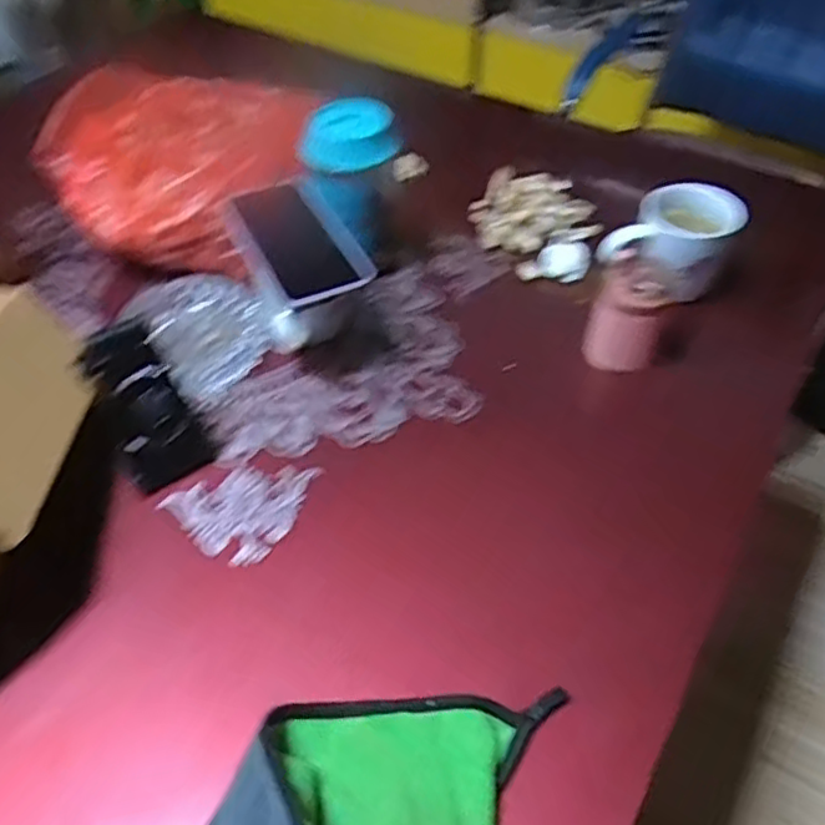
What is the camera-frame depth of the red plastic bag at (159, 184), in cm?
73.4
